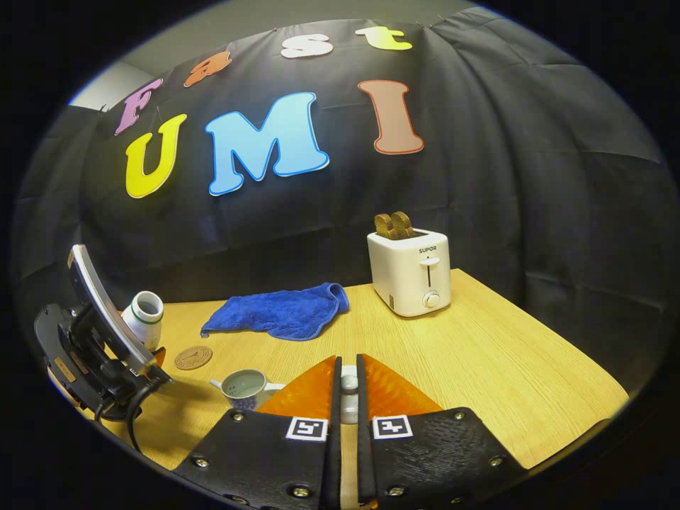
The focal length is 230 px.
How far is the round brown coaster located at (193, 357) from where the picture was taken (inches)? Digits only.
13.5

How far is pixel (375, 100) located from the round brown coaster located at (193, 357) (inches)? Digits only.
35.4

For this image, determine the depth of pixel (411, 278). In inches, please. Digits only.
15.1

Camera distance of pixel (275, 246) (inches)? Digits only.
25.1

i need the depth for pixel (375, 100)
In inches, please. Digits only.
21.4

I'd like the distance from the camera to pixel (197, 138). In inches, please. Digits only.
21.4

Looking at this photo, what's the depth of pixel (210, 196) (inches)? Digits only.
23.4

